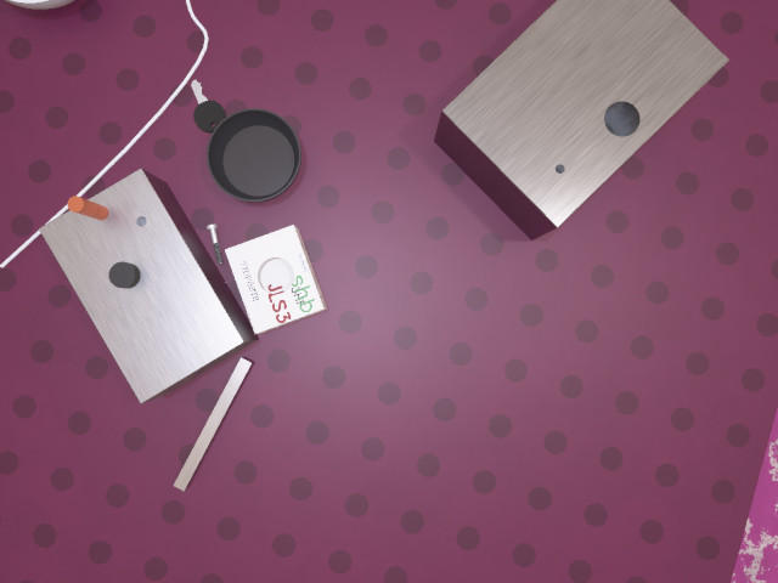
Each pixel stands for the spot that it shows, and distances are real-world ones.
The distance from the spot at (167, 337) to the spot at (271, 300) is 0.08 m.
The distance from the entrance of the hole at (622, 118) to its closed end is 0.05 m.
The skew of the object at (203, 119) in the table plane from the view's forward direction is 32 deg.
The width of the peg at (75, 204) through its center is 0.01 m.
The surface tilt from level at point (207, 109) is 0 deg.
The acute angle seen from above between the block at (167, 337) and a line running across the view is 59 deg.
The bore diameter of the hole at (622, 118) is 0.03 m.
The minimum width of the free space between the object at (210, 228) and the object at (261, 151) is 0.03 m.
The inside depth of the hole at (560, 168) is 0.01 m.
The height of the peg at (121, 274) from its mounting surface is 0.01 m.
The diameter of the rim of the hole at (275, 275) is 0.03 m.
